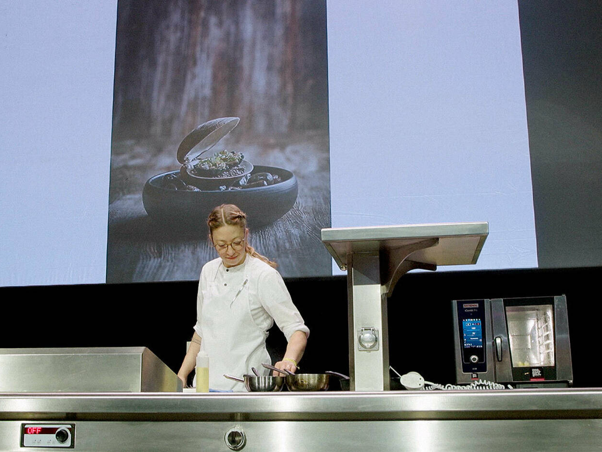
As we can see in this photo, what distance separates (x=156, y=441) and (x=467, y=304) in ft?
6.50

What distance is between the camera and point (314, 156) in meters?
3.40

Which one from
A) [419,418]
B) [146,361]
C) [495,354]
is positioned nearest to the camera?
[419,418]

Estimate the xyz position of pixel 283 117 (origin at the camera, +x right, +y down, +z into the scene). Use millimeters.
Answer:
(-85, -530, 3470)

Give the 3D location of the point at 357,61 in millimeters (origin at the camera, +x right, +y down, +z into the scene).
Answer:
(276, -800, 3442)

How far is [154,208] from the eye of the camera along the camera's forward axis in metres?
3.48

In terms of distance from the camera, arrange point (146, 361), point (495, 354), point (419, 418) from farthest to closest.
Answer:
1. point (495, 354)
2. point (146, 361)
3. point (419, 418)

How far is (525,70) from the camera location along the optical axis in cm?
331

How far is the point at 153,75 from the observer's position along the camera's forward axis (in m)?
3.59

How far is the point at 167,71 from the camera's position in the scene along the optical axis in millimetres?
3587

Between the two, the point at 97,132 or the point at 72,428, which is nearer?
the point at 72,428

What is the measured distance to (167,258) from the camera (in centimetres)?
343

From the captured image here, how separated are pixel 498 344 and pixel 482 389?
1726 mm

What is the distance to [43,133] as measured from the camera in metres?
3.58

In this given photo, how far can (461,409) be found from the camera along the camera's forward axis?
1.23 metres

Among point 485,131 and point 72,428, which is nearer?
point 72,428

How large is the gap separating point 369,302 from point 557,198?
187 cm

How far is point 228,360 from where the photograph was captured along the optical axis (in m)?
2.75

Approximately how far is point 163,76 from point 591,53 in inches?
80.8

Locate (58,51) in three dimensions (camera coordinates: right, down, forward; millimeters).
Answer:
(-1266, -909, 3664)

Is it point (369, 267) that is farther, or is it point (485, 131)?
point (485, 131)

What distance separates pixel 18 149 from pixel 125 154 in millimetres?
565

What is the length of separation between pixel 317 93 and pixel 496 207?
1005 mm
